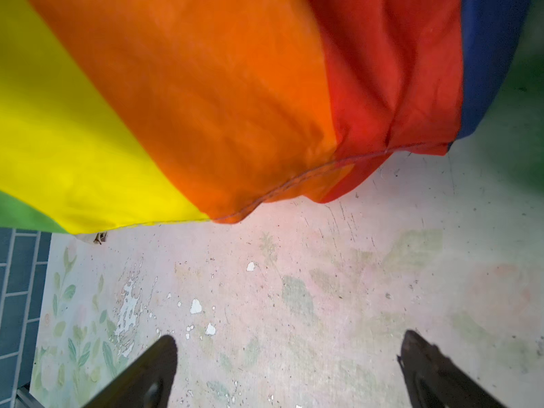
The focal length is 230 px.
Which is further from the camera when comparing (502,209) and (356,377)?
(356,377)

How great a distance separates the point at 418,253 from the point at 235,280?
0.194m

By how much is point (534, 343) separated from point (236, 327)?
0.255 meters

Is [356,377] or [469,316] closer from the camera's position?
[469,316]

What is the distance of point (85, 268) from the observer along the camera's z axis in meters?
0.458

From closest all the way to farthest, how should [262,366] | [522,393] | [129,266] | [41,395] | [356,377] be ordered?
[522,393]
[356,377]
[262,366]
[129,266]
[41,395]

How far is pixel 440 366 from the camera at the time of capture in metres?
0.071

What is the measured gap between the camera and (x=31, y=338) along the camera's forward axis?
553 millimetres

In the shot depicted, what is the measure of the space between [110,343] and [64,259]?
0.782 feet

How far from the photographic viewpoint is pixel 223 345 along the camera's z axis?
270 mm

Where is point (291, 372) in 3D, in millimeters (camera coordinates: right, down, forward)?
(20, 158, 223)

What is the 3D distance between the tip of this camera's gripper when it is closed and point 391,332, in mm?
142

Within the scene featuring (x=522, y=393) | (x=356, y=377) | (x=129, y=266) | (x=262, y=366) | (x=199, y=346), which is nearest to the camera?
(x=522, y=393)

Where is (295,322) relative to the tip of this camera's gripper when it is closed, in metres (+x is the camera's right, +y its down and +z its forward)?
(0.020, 0.060, 0.136)

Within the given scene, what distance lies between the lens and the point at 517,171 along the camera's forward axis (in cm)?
15.8

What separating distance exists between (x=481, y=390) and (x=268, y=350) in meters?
0.213

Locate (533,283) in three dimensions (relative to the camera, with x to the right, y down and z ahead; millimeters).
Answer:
(181, 51, 145)

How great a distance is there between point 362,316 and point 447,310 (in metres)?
0.065

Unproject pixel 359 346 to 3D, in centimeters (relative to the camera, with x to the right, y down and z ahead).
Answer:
(7.8, 11.9, 19.6)

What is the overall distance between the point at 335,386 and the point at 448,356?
9.8cm

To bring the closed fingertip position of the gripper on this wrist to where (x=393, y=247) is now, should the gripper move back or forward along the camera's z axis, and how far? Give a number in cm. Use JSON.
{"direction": "forward", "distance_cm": 10.0}

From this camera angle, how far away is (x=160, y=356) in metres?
0.077

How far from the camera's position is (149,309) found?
0.347 m

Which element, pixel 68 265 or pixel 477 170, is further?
pixel 68 265

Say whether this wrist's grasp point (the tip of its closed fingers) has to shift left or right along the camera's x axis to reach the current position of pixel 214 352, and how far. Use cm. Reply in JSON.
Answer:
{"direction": "left", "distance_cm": 7.3}

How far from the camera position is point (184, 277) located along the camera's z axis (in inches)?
12.53

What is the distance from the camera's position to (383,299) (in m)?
0.191
